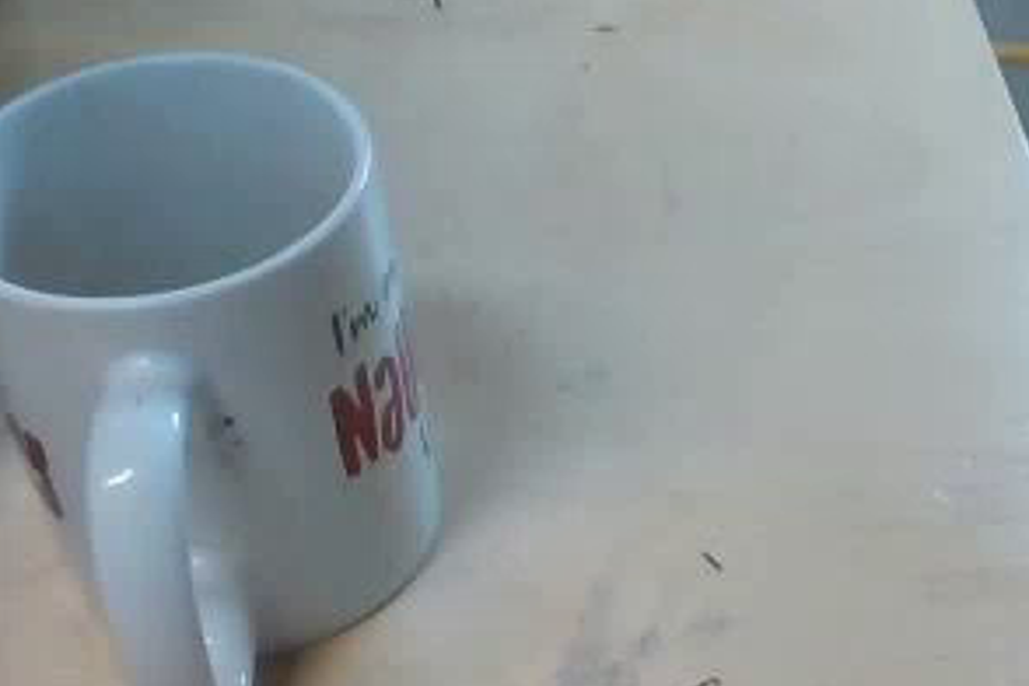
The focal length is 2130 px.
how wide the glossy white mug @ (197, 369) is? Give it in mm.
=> 79 mm.
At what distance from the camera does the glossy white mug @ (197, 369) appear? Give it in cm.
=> 38.9 cm.
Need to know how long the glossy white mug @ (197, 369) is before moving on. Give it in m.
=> 0.124 m.
